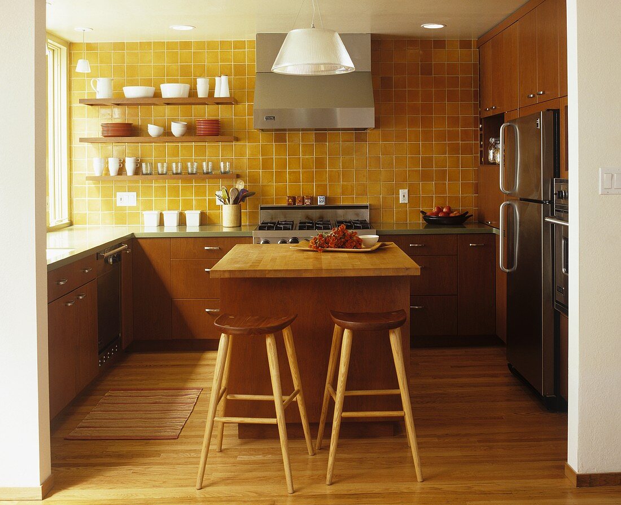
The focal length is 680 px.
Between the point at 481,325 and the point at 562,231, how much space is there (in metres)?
1.71

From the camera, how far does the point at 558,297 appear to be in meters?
3.55

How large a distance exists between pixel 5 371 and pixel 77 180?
3055 mm

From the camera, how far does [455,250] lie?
4949 mm

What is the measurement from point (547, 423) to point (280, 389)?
1.52 m

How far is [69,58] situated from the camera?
533cm

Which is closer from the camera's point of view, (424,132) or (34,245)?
(34,245)

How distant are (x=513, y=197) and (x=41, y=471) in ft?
9.79

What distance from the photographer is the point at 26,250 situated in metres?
2.62

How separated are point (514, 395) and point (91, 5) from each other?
3506 millimetres

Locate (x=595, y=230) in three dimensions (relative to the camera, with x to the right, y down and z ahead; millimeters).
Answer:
(1115, -86, 2658)

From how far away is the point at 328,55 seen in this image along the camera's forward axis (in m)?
2.96

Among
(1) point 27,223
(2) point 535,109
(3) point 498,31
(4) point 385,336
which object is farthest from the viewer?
(3) point 498,31

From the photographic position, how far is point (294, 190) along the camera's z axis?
18.0 ft

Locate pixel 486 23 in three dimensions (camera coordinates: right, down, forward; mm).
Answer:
(1273, -1649, 4898)

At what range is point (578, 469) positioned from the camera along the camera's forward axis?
2.72 metres

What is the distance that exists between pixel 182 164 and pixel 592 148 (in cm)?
355

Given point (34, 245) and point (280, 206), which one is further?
point (280, 206)

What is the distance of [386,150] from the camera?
5480 millimetres

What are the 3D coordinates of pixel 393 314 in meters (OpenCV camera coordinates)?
(0.36, 0.27, 2.93)

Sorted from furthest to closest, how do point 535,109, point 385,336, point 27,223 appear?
point 535,109 > point 385,336 > point 27,223

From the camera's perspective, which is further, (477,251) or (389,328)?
(477,251)

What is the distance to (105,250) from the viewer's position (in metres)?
4.25
